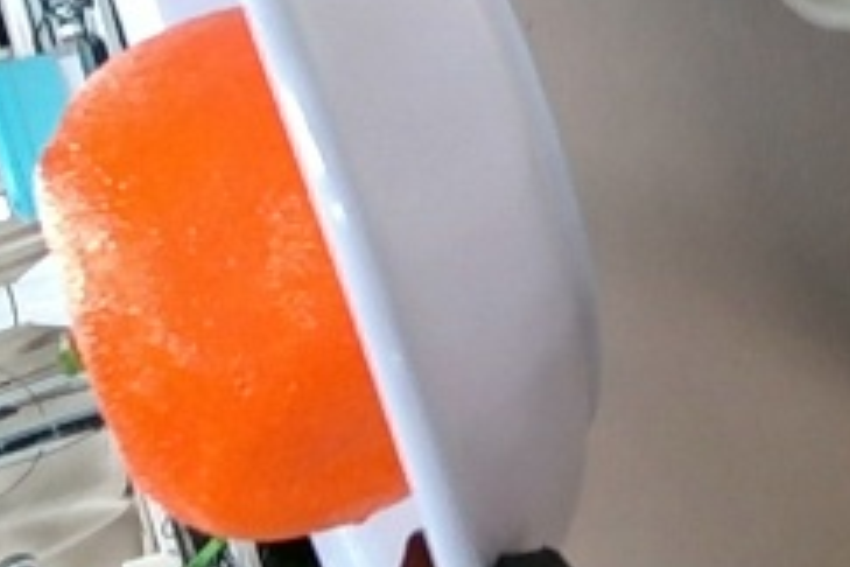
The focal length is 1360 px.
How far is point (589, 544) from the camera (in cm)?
67.7
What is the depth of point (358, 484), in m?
0.172
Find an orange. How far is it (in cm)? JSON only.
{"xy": [218, 348], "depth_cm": 16.0}
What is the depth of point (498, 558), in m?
0.135
